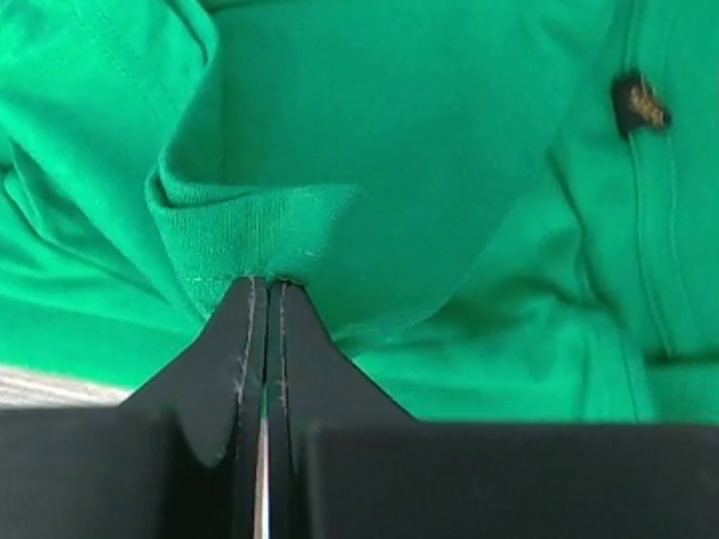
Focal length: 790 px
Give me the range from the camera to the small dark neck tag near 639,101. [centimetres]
around 22.4 centimetres

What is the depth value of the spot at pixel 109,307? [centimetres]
around 26.8 centimetres

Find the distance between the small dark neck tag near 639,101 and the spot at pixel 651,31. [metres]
around 0.020 metres

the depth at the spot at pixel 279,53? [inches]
around 9.8 inches

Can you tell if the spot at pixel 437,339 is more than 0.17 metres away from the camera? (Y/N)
Y

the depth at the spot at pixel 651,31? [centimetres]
around 22.2 centimetres

